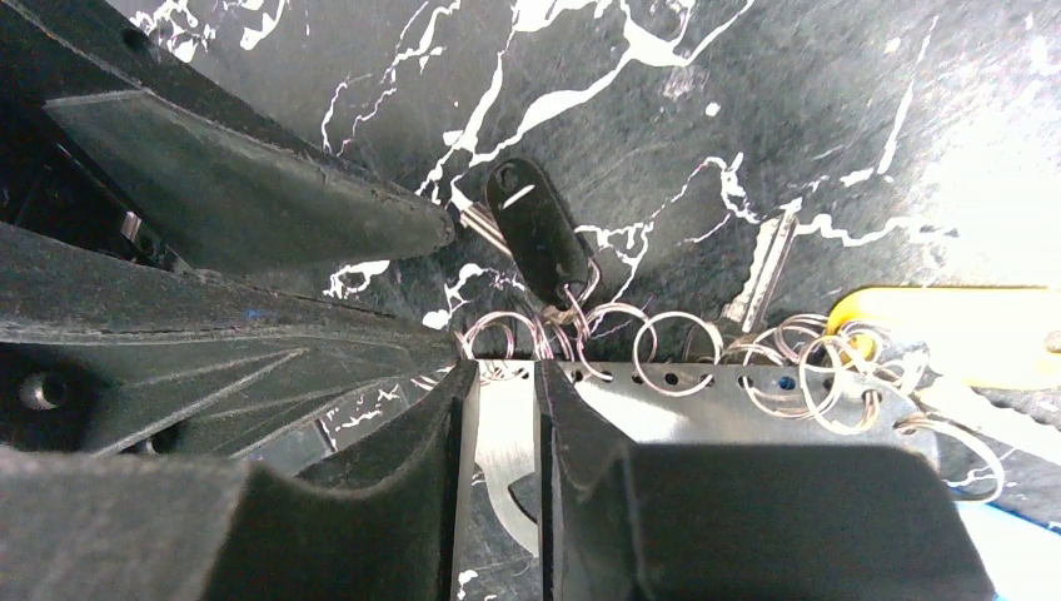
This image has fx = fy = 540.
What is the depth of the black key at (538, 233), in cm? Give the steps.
Actual size ~ 4.3 cm
Edge pixels: (502, 162), (565, 285)
Apparent size = sqrt((565 - 502)**2 + (285 - 162)**2) = 138 px
Distance from the camera = focal length * actual size / apparent size = 540 * 4.3 / 138 = 16.8 cm
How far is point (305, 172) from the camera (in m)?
0.127
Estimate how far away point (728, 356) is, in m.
0.149
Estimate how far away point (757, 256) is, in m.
0.138
